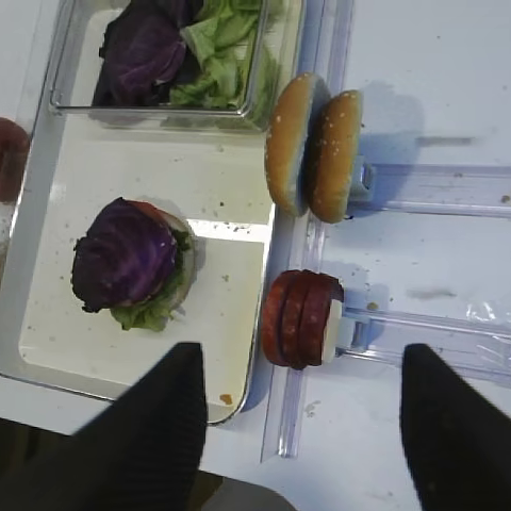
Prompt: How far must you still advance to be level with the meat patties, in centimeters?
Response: 18.9

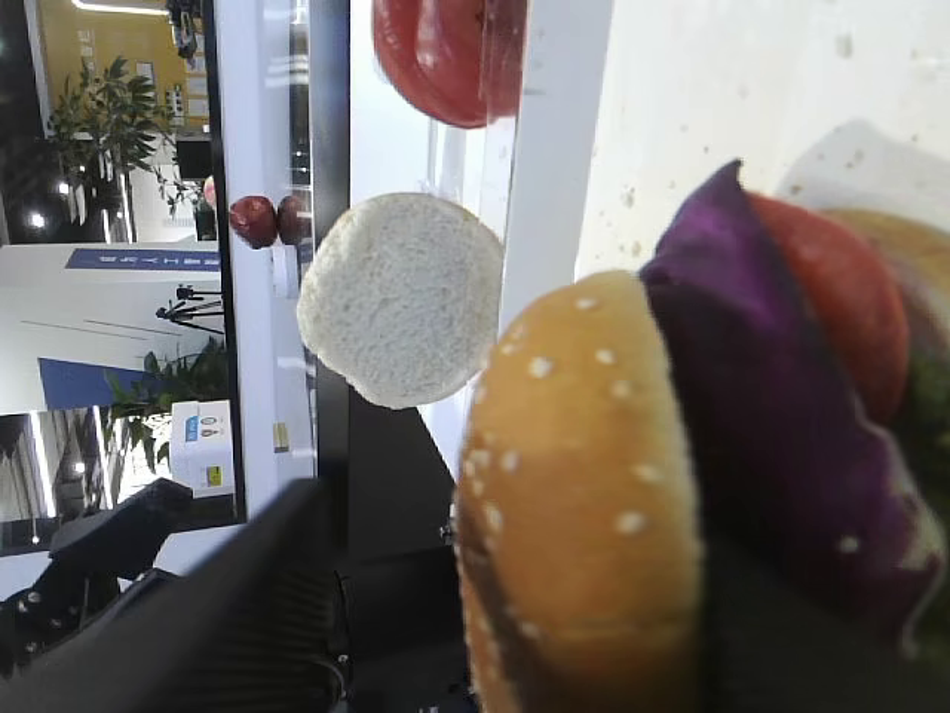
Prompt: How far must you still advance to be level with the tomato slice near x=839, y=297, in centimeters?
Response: 0.7

